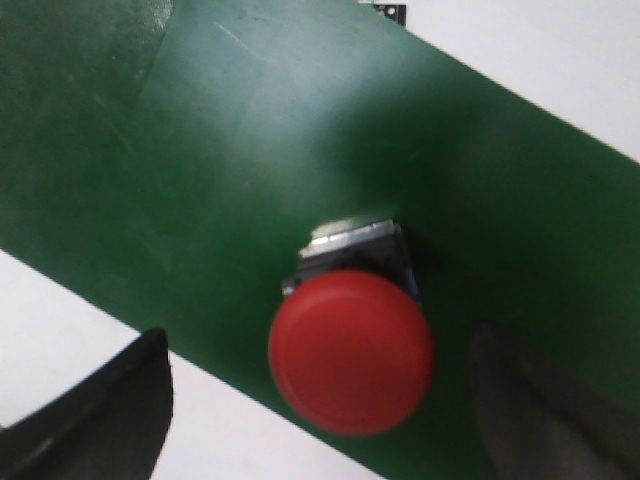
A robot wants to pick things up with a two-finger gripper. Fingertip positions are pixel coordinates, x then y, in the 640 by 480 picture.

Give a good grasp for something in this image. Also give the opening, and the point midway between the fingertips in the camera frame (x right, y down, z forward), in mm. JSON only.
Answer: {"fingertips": [[250, 300], [463, 332]], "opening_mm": 63, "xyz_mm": [11, 26, 146]}

